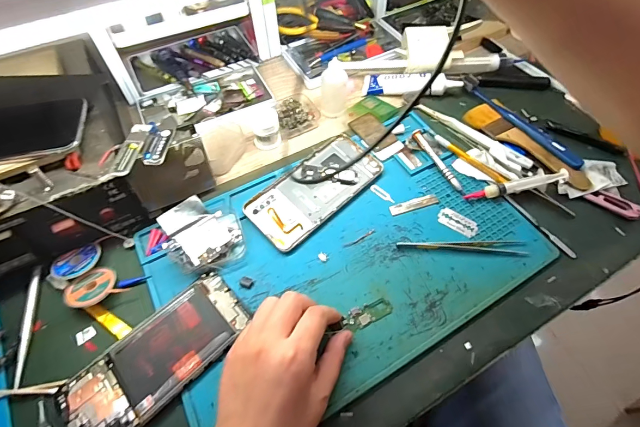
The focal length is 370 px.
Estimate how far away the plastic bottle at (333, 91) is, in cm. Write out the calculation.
Edges: (334, 57), (334, 118)
Real span across the line of sight ≈ 8.0 cm
Span in the image = 118 - 57 = 61 px
Depth = focal length × real span / span in the image = 370 × 8.0 / 61 = 48.5 cm
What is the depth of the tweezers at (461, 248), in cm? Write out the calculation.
Edges: (396, 244), (525, 251)
Real span across the line of sight ≈ 13.6 cm
Span in the image = √((525 - 396)² + (251 - 244)²) = 129 px
Depth = focal length × real span / span in the image = 370 × 13.6 / 129 = 39.0 cm
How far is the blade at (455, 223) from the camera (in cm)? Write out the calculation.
Edges: (438, 212), (477, 233)
Real span across the line of sight ≈ 4.9 cm
Span in the image = √((477 - 438)² + (233 - 212)²) = 44 px
Depth = focal length × real span / span in the image = 370 × 4.9 / 44 = 41.2 cm
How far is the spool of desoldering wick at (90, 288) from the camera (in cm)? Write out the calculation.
Edges: (64, 302), (116, 275)
Real span across the line of sight ≈ 5.8 cm
Span in the image = √((116 - 64)² + (302 - 275)²) = 59 px
Depth = focal length × real span / span in the image = 370 × 5.8 / 59 = 36.4 cm
